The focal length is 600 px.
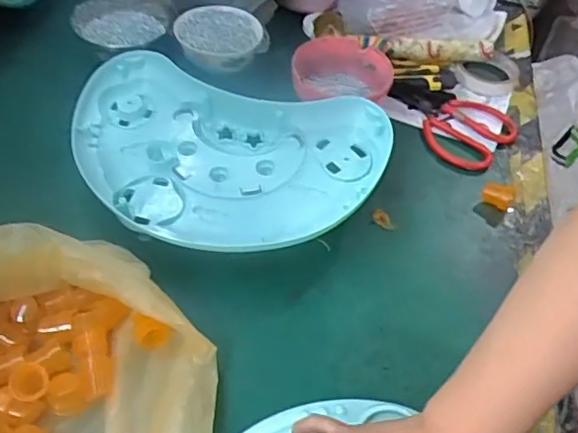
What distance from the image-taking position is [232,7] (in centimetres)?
78.3

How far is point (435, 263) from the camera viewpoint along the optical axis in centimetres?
63.4

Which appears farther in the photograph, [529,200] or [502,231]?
[529,200]

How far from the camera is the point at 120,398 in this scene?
491 mm

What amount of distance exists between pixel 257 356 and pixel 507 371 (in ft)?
0.833

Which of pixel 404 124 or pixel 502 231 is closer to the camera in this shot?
pixel 502 231

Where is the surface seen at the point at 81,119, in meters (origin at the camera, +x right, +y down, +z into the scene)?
(-0.218, -0.103, 0.636)

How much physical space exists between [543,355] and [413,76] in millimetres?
530

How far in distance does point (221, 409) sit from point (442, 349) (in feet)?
0.699

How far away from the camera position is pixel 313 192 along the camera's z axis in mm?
641

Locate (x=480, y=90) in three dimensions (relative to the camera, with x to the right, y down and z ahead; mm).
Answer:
(263, -173, 830)

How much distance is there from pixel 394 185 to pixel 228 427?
0.335m

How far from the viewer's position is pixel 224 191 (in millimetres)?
628

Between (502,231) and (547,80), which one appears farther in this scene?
(547,80)

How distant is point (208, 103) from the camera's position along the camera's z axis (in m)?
0.672

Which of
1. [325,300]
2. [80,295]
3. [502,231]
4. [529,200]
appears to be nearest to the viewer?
[80,295]

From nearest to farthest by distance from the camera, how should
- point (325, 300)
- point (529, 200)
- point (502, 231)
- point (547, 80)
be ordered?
point (325, 300), point (502, 231), point (529, 200), point (547, 80)

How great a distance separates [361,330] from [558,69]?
0.779 meters

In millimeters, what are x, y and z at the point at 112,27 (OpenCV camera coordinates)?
(-223, -239, 762)

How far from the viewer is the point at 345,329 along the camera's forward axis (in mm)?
572

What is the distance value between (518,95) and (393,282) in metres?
0.393

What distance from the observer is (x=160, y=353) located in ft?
1.693

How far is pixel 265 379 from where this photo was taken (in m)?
0.534
